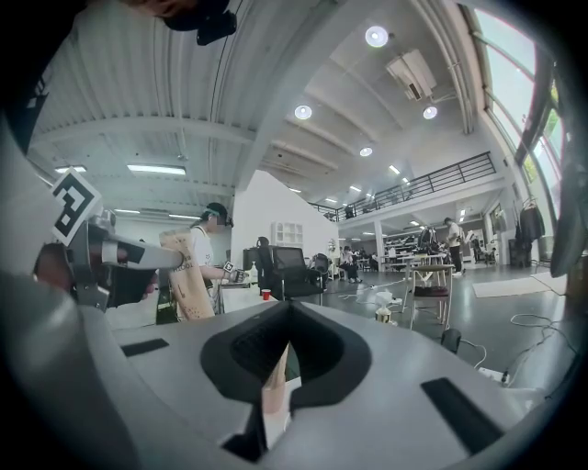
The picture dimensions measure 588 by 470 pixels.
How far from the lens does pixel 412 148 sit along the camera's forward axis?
3.935 meters

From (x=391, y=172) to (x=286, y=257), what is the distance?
682.3 cm

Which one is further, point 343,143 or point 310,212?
point 343,143

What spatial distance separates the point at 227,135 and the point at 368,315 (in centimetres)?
308.5

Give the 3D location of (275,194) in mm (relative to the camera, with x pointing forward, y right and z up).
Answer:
(4259, -561, 1227)

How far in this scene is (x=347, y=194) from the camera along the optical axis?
25.409ft

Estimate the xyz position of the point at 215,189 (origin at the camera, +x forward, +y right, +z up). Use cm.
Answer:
(312.0, -193.2, 108.7)

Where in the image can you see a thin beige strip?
[276, 385]

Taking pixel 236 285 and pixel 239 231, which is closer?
pixel 236 285

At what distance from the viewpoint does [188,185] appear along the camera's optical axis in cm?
283.9

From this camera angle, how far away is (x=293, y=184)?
8324mm

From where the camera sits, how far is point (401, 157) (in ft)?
14.442

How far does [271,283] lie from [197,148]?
2.509 m

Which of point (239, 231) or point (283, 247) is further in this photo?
point (239, 231)

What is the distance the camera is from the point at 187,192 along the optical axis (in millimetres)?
3264

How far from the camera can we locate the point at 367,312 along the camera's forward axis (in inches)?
64.93

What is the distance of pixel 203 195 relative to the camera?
3.585 m

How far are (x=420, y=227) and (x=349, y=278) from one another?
187.19 inches
